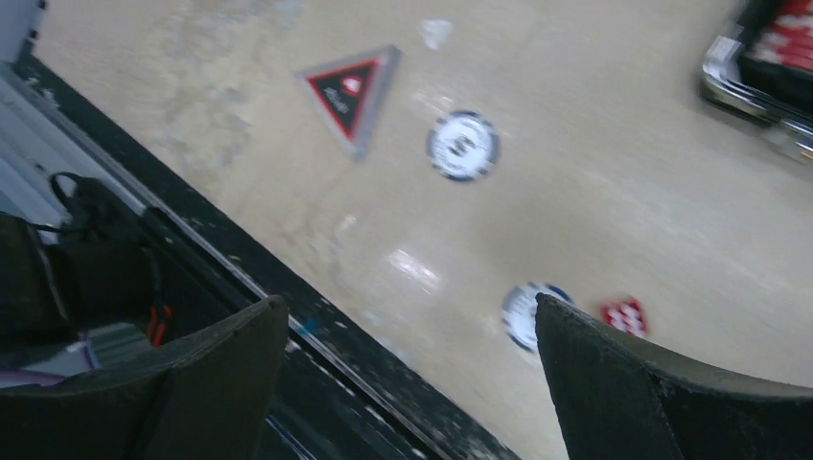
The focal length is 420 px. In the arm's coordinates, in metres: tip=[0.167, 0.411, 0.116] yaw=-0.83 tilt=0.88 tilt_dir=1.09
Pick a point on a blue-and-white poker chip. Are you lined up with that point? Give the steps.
Blue-and-white poker chip: at (464, 141)
Where the gripper would land if lowered straight down: (477, 280)
Offset right in the picture ≈ -0.006 m
Offset up in the picture ≈ 0.080 m
Picture right, in the arm's axes = (cos(yaw), sin(yaw)) = (cos(-0.83), sin(-0.83)) = (0.675, -0.738)
Picture up, in the arm's axes = (-sin(yaw), cos(yaw)) = (0.738, 0.675)
Move = offset right × picture right + offset up × picture up = -0.006 × (0.675, -0.738) + 0.080 × (0.738, 0.675) = (0.055, 0.058) m
Target = tip + move = (0.167, 0.411) + (0.055, 0.058) = (0.222, 0.469) m
Length of the move = √(0.055² + 0.058²) = 0.080 m
Lined up (within 0.02 m)? 0.080 ≥ 0.02, so no
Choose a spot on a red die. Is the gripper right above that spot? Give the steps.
Red die: at (622, 313)
Where the gripper would land if lowered straight down: (477, 280)
Offset right in the picture ≈ 0.076 m
Offset up in the picture ≈ -0.012 m
Picture right, in the arm's axes = (cos(yaw), sin(yaw)) = (cos(-0.83), sin(-0.83)) = (0.675, -0.738)
Picture up, in the arm's axes = (-sin(yaw), cos(yaw)) = (0.738, 0.675)
Move = offset right × picture right + offset up × picture up = 0.076 × (0.675, -0.738) + (-0.012) × (0.738, 0.675) = (0.042, -0.064) m
Target = tip + move = (0.167, 0.411) + (0.042, -0.064) = (0.209, 0.347) m
Length of the move = √(0.042² + (-0.064)²) = 0.077 m
Lined up (within 0.02 m)? 0.077 ≥ 0.02, so no
